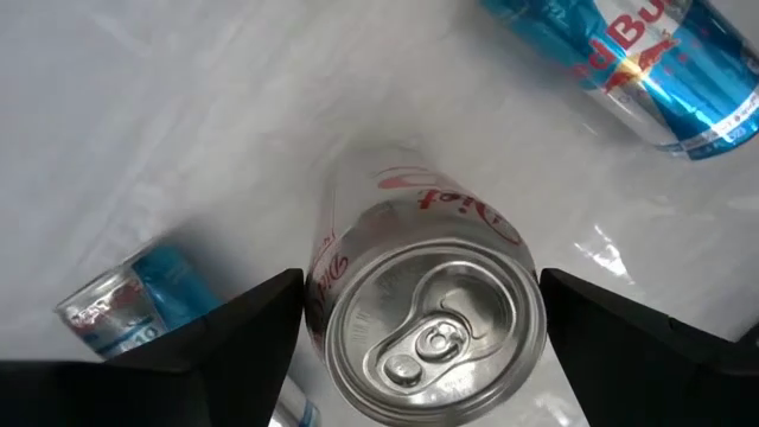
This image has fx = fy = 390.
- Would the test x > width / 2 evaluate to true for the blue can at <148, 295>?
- No.
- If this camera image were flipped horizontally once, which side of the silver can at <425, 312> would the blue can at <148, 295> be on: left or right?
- Right.
